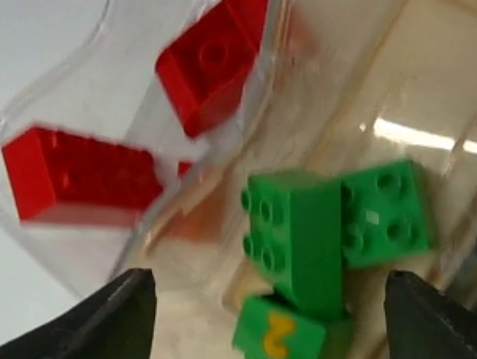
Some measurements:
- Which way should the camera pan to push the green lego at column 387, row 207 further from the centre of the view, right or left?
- Left.
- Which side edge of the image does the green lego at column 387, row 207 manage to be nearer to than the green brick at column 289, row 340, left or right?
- Right.
